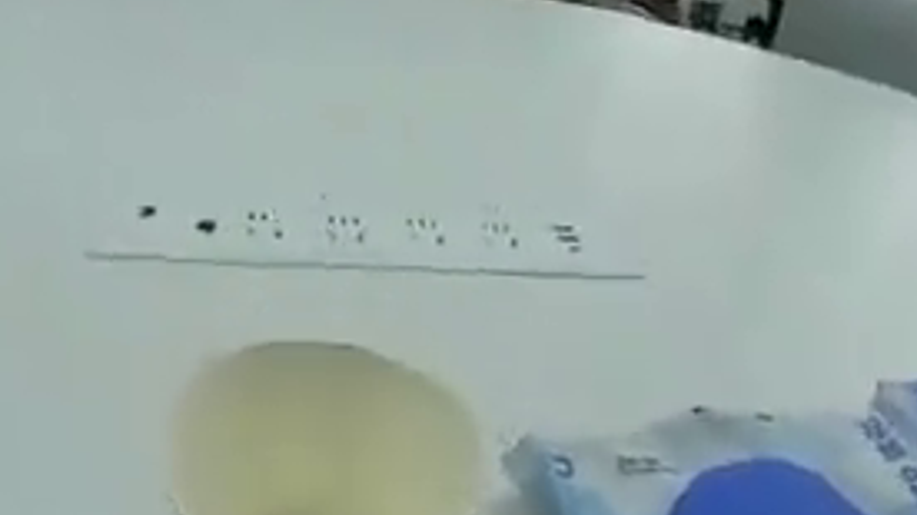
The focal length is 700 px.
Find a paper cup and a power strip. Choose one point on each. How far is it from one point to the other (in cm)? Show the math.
Paper cup: pixel (323, 456), depth ≈ 18.3 cm
Power strip: pixel (220, 230), depth ≈ 34.1 cm
Gap across the image ≈ 9.7 cm
Depth gap = 34.1 − 18.3 = 15.8 cm
Straight-line distance = √(gap across the image² + depth gap²) = √(9.7² + 15.8²) = 18.5 cm
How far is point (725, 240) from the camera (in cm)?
42.3
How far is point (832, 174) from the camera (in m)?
0.575
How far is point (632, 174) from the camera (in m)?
0.475
